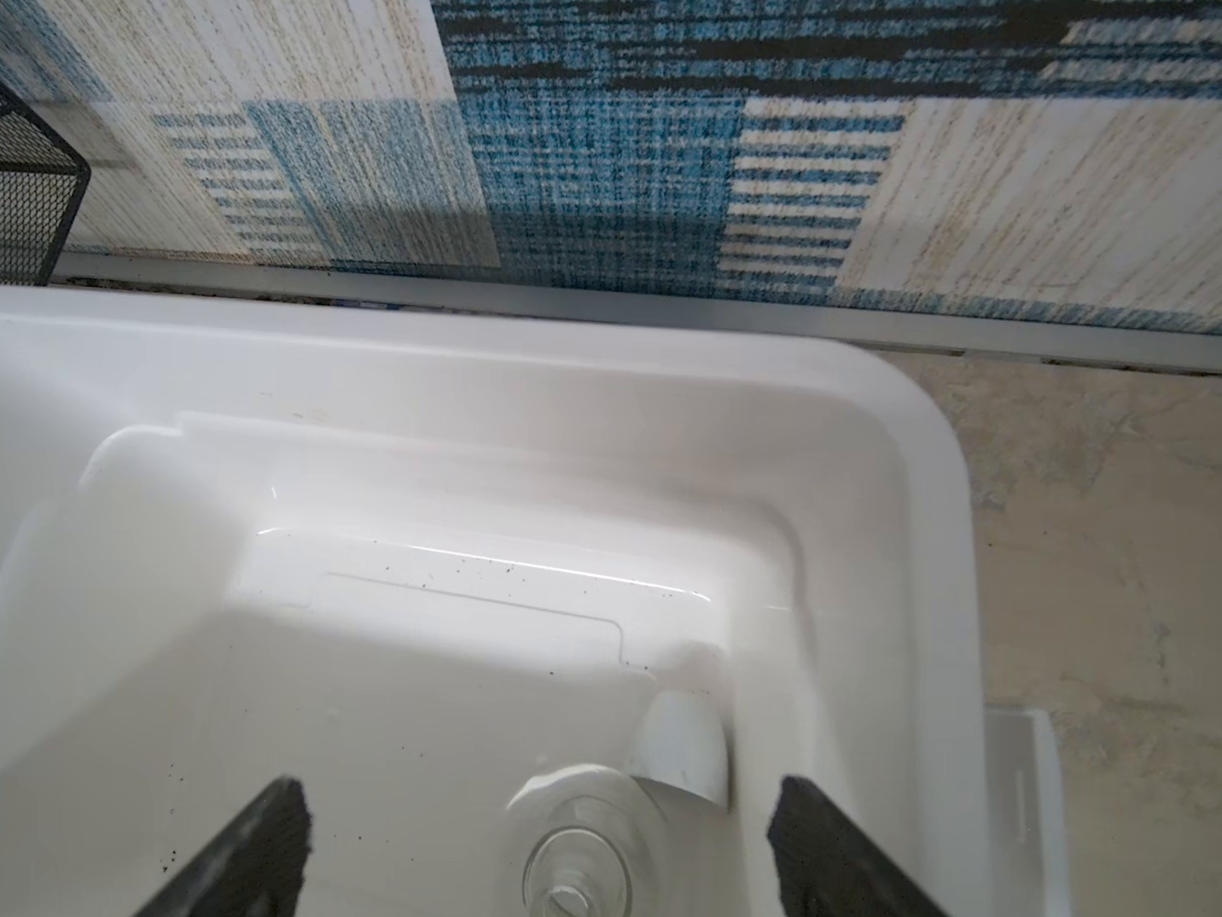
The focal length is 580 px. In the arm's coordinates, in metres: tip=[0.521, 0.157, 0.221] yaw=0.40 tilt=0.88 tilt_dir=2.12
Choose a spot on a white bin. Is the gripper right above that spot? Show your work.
White bin: pixel (171, 550)
Going straight down, the gripper lands at: (603, 775)
Gap right in the picture ≈ -0.214 m
Gap up in the picture ≈ 0.099 m
Picture right, in the arm's axes = (cos(yaw), sin(yaw)) = (cos(0.40), sin(0.40)) = (0.921, 0.389)
Picture up, in the arm's axes = (-sin(yaw), cos(yaw)) = (-0.389, 0.921)
Move = gap right × picture right + gap up × picture up = -0.214 × (0.921, 0.389) + 0.099 × (-0.389, 0.921) = (-0.236, 0.008) m
Goal = tip + move = (0.521, 0.157) + (-0.236, 0.008) = (0.285, 0.165) m
Distance to move = √((-0.236)² + 0.008²) = 0.236 m
Lined up (within 0.02 m)? 0.236 ≥ 0.02, so no
